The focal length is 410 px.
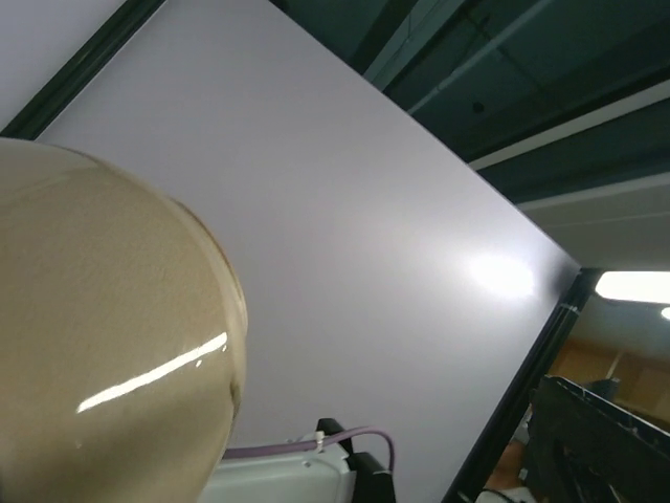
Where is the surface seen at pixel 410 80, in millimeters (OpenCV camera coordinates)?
(567, -1232, 2916)

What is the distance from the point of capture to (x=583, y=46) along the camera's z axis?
1.982 m

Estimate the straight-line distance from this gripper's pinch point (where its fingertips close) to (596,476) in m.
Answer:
0.053

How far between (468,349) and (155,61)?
78.8cm

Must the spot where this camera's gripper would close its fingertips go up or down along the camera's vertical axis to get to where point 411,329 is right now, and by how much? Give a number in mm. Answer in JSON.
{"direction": "down", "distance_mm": 115}

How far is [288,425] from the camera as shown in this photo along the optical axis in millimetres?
759

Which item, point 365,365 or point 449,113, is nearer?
point 365,365

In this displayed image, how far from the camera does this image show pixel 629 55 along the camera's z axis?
74.28 inches

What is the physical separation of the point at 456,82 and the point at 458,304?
2.302m

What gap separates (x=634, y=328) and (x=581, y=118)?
2216 millimetres

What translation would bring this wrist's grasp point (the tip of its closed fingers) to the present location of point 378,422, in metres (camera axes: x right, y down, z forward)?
(0.090, 0.297, 0.701)

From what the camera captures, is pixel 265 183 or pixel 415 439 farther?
pixel 415 439

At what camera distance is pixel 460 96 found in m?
2.786

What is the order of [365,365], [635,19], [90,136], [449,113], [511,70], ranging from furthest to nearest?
1. [449,113]
2. [511,70]
3. [635,19]
4. [365,365]
5. [90,136]

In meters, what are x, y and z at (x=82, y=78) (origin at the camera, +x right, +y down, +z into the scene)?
(-0.406, -0.284, 0.659)

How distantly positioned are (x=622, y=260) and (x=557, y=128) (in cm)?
113.7

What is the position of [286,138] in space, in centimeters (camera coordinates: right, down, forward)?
(-8.1, -20.4, 73.5)

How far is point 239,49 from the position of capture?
28.03 inches

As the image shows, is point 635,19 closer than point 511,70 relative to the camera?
Yes

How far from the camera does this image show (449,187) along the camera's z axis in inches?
31.25

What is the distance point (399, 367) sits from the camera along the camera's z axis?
0.799m

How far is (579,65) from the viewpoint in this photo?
6.827 ft

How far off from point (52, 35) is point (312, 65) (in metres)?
0.397

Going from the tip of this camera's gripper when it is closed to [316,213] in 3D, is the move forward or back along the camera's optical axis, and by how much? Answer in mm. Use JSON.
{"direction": "forward", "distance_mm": 657}

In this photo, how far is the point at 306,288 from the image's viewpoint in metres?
0.756

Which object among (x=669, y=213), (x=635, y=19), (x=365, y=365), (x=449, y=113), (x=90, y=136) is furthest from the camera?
(x=449, y=113)

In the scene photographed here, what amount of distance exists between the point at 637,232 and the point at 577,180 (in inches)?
17.85
